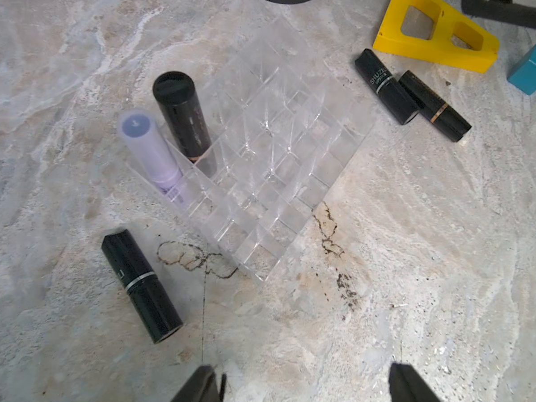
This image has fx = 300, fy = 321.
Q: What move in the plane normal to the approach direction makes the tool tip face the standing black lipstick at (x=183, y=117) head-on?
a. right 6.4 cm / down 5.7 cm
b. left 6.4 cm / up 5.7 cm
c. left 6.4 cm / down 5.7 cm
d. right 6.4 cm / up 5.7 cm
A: b
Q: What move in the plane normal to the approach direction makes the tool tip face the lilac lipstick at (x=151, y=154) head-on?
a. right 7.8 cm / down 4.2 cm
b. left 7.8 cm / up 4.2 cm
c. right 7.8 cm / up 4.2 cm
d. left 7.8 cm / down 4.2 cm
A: b
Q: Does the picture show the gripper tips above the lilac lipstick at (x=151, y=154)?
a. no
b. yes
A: a
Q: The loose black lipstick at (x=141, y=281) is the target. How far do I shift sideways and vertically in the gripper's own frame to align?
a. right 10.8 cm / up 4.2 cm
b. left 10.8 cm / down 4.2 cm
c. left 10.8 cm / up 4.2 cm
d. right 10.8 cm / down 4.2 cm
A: b
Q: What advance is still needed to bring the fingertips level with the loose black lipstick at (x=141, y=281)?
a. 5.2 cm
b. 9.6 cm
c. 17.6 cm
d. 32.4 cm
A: b
